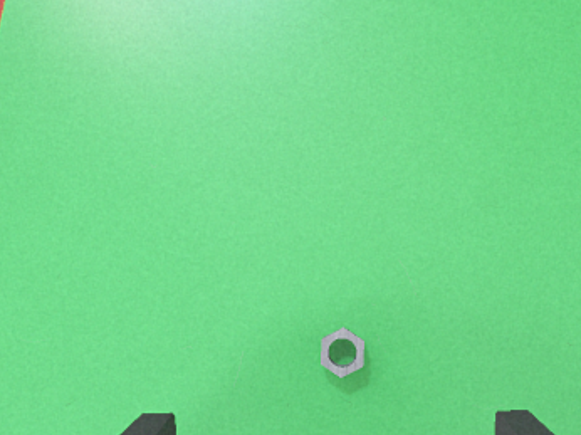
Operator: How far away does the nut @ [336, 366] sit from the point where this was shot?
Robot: 20.8 cm
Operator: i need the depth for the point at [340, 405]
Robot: 21.4 cm
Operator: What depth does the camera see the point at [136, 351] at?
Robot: 22.5 cm
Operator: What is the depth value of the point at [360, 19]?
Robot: 23.5 cm
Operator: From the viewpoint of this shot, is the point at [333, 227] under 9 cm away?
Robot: no
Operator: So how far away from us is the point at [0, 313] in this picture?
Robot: 23.3 cm
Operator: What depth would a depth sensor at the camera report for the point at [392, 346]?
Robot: 21.5 cm
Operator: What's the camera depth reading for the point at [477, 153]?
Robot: 22.2 cm
